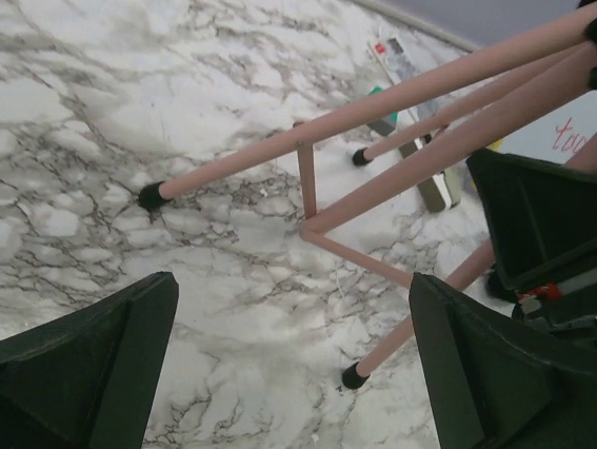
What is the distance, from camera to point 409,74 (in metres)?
0.59

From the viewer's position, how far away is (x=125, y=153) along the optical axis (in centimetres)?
34.1

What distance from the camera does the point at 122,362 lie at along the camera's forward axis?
0.11 meters

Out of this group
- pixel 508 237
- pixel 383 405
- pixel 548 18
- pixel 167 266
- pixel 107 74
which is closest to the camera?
pixel 508 237

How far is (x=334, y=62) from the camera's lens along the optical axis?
0.52 metres

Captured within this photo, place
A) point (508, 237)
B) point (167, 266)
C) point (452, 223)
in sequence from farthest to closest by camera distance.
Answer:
point (452, 223)
point (167, 266)
point (508, 237)

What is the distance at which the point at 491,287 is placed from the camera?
1.717 feet

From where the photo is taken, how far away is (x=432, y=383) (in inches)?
4.80

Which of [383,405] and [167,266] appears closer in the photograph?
[167,266]

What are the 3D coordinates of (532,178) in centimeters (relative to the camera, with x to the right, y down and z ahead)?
(11.5, -2.2, 19.8)

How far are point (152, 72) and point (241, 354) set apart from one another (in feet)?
0.86

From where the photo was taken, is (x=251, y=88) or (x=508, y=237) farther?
(x=251, y=88)

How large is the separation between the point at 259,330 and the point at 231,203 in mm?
115

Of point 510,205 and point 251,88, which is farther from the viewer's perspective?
point 251,88

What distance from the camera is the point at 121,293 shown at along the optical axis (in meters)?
0.12

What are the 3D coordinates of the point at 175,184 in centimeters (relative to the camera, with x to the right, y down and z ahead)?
(-9.5, -3.1, 32.4)

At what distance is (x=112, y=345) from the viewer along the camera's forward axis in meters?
0.10

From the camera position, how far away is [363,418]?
373 mm

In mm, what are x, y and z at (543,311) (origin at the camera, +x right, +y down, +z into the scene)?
(108, 38, 177)

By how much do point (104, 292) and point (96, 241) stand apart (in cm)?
3.8

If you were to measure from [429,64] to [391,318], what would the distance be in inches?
16.28

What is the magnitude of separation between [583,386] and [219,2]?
49.0 centimetres

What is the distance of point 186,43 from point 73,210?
0.668ft
